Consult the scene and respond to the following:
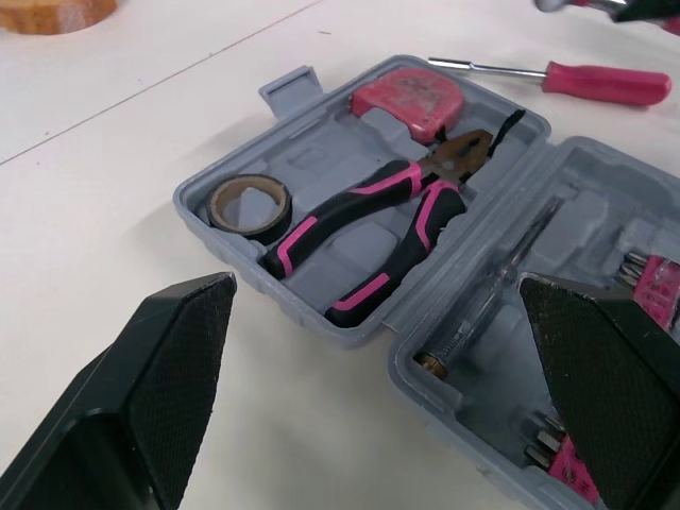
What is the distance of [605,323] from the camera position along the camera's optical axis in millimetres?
70

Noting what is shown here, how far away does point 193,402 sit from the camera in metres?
0.075

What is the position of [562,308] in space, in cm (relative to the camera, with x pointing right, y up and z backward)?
(4.5, -1.2, -8.4)

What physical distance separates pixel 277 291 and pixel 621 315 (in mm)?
131

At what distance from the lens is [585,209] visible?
0.709 ft

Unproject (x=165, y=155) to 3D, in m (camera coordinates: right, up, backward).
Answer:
(-0.106, 0.057, -0.251)

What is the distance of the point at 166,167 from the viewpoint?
0.244 m

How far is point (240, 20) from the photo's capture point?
0.372 m

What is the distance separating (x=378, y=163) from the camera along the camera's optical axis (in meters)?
0.234

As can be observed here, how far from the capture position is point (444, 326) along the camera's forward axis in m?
0.175

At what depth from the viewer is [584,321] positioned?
76 millimetres

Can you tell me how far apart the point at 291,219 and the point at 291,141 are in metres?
0.056

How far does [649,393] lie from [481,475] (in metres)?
0.105

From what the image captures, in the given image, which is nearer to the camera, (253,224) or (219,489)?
(219,489)

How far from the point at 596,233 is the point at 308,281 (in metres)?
0.147

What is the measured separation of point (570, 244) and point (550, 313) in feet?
0.434

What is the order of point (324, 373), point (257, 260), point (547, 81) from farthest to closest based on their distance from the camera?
point (547, 81)
point (257, 260)
point (324, 373)

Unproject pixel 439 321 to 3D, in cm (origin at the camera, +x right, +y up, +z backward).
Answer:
(4.1, -3.0, -17.2)

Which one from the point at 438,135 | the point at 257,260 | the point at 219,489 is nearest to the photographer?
the point at 219,489

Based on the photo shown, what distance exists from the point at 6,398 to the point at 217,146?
0.166 meters

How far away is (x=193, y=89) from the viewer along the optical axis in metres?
0.299

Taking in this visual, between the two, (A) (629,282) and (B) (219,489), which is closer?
(B) (219,489)
